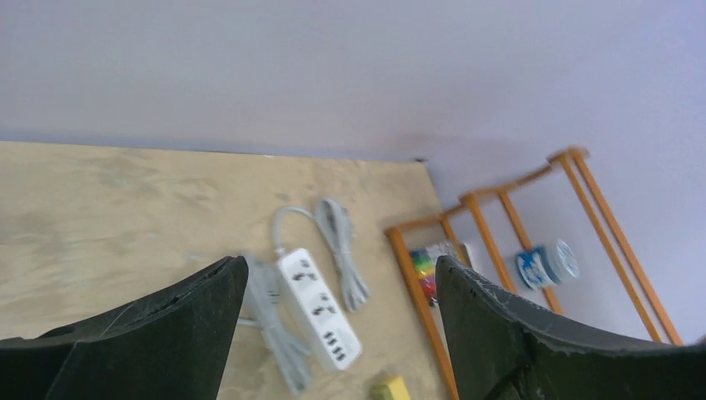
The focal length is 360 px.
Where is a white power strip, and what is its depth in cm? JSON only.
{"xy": [336, 347], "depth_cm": 44.6}
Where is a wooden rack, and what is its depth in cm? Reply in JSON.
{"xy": [567, 160], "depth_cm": 50.0}
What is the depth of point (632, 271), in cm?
53.7
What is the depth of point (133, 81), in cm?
32.9
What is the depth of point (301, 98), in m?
0.44
